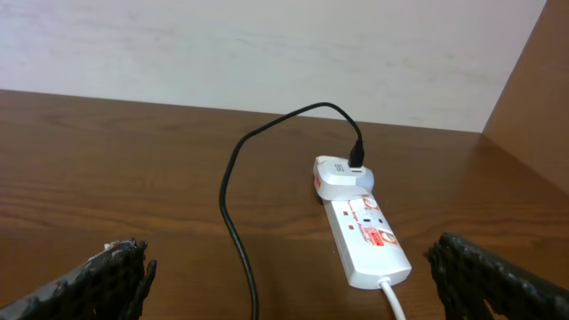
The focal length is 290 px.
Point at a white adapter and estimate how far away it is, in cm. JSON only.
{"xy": [376, 263], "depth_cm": 28.0}
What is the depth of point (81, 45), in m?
0.526
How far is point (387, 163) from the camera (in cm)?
49.9
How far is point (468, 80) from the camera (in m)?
0.622
